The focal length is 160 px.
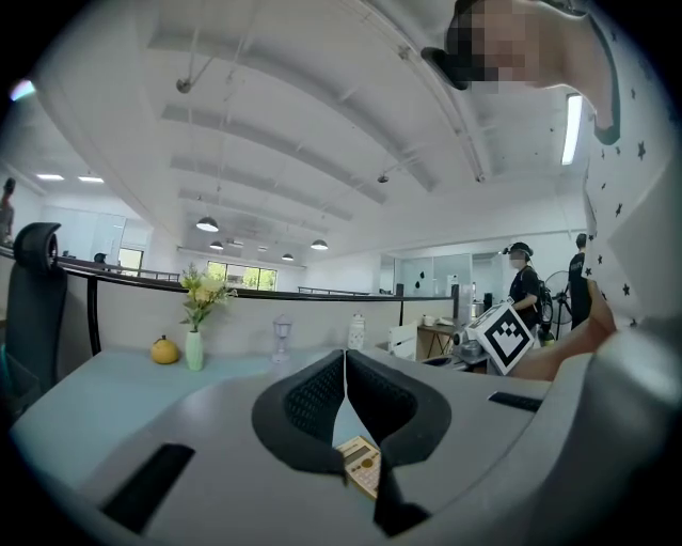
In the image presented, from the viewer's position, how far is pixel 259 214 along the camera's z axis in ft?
14.774

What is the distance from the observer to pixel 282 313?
68.6 cm

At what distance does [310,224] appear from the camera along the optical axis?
17.834 feet

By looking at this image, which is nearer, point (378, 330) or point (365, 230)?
point (378, 330)

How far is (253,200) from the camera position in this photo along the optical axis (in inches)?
161.30

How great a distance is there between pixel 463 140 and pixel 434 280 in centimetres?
368.7

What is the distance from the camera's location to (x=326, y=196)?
4.245m

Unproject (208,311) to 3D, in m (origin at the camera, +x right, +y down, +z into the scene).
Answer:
(-0.424, 0.125, 0.425)

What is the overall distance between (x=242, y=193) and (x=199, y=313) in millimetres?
4614

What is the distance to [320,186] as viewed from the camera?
380.4 cm

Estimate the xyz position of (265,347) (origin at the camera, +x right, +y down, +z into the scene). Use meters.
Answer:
(-0.327, 0.324, 0.624)

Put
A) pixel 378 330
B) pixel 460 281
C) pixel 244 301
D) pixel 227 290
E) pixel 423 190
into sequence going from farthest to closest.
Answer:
pixel 460 281, pixel 423 190, pixel 378 330, pixel 244 301, pixel 227 290

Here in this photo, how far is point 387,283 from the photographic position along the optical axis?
5.017m

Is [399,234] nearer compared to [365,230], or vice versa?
[399,234]

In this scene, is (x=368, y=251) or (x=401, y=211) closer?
(x=401, y=211)

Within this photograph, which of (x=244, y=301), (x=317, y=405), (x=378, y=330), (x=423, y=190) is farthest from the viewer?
(x=423, y=190)

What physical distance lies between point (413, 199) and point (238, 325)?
178.28 inches

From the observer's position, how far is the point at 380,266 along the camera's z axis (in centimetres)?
463.8

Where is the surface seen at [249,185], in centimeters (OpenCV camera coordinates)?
(-223.0, -212.3, 330.9)

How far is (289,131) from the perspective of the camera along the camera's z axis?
85.94 inches

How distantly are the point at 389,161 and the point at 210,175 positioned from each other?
387.3 centimetres

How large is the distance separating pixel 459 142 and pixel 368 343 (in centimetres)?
303.6

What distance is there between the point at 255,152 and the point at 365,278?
4.183 m
